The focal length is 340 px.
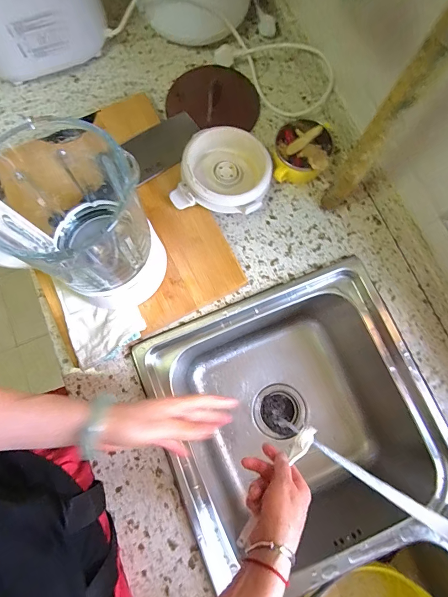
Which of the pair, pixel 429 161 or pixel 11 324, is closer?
pixel 429 161

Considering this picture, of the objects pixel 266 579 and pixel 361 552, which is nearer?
pixel 266 579

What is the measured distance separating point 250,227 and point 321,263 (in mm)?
133

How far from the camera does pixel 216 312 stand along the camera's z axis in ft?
1.768

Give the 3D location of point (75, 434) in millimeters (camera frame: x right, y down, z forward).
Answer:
(-149, 137, 337)

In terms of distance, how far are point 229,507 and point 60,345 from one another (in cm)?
42.1

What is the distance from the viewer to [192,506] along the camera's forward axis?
1.576 feet

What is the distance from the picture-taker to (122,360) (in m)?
0.522

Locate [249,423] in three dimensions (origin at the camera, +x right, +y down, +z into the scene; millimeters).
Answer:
(53, 260, 697)

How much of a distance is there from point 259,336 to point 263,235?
0.777 feet

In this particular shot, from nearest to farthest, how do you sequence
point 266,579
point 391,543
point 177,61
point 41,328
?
point 266,579 → point 391,543 → point 177,61 → point 41,328

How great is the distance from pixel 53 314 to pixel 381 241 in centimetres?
54.2

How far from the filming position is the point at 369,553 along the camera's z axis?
1.556ft

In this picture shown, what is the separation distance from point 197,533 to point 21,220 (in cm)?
47.1

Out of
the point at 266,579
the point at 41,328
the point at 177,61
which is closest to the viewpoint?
the point at 266,579

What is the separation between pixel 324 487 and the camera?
2.129 ft

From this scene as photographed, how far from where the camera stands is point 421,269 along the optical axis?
53.8cm

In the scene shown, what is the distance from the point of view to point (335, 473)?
0.657 meters

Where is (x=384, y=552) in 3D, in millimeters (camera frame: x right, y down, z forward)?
(225, 357, 472)

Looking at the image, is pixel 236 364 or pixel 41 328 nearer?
pixel 236 364

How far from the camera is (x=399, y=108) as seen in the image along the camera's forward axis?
13.52 inches

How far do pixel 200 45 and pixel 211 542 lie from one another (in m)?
0.834

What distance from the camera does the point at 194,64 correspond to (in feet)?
2.091
